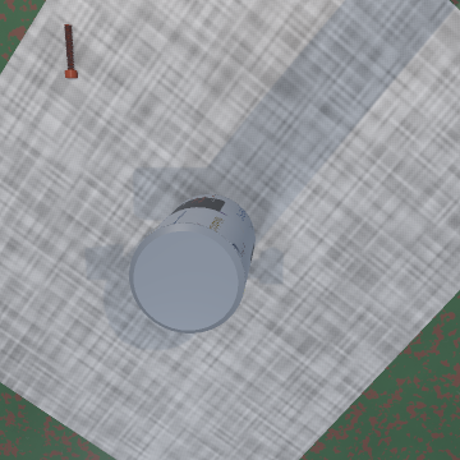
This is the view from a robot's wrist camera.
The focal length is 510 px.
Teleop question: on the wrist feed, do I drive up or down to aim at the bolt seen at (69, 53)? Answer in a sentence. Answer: Judging by the wrist camera, the tool tip reaches alignment with the bolt seen at (69, 53) by moving up.
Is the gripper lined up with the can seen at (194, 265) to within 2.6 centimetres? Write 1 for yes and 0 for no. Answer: 0
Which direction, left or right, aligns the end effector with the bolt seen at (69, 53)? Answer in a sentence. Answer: To reach the bolt seen at (69, 53), the hand has to go left.
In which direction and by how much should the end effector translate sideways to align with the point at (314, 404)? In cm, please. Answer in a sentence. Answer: With respect to the gripper tips, the lateral displacement of the point at (314, 404) is 4.4 centimetres right.
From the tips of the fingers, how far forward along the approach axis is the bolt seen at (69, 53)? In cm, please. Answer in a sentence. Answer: The along-axis distance from the fingertips to the bolt seen at (69, 53) works out to 32.6 centimetres.
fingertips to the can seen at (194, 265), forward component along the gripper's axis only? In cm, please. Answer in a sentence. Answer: The remaining forward travel before the fingers are even with the can seen at (194, 265) is 21.8 centimetres.
